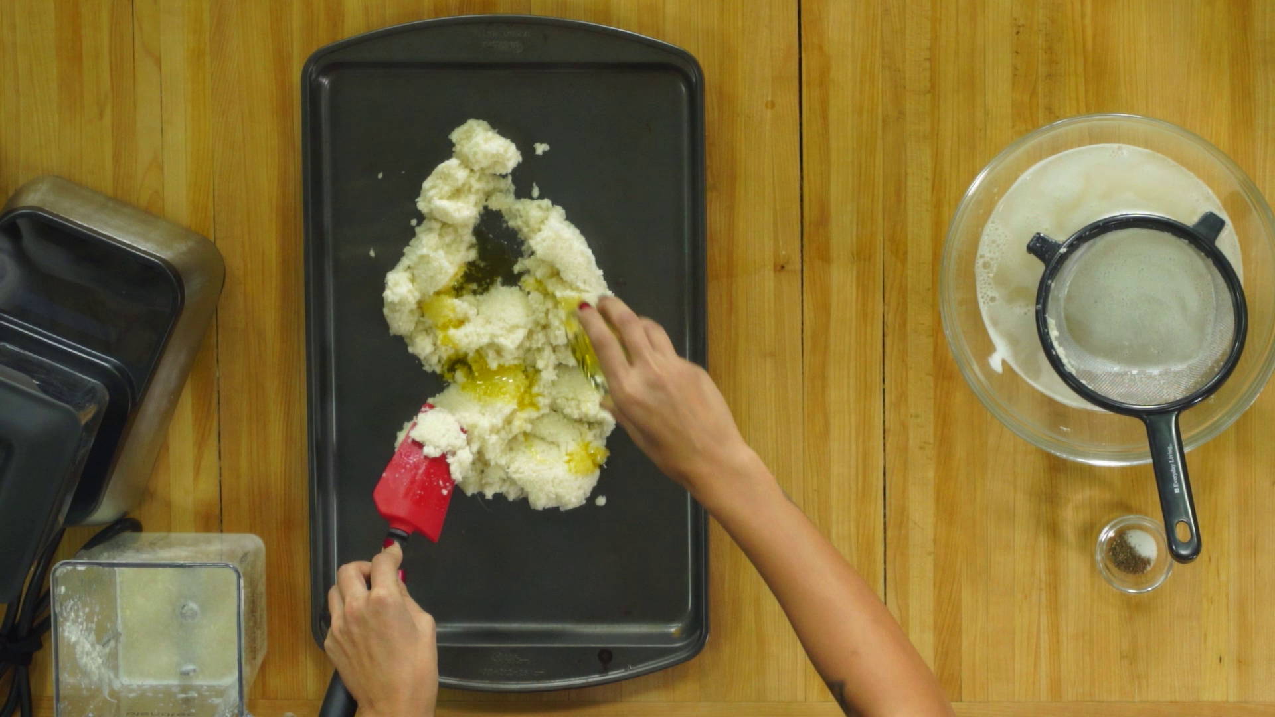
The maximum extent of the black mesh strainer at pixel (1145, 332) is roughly 21.7 centimetres.
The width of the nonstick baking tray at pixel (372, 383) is 26.0 centimetres.
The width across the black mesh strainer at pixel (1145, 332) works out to 12.7 centimetres.
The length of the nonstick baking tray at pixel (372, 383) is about 44.2 centimetres.
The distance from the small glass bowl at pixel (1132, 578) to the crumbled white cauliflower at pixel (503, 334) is 45.9 centimetres.
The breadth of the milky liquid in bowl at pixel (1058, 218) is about 16.0 centimetres.
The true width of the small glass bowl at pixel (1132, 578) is 5.4 centimetres.
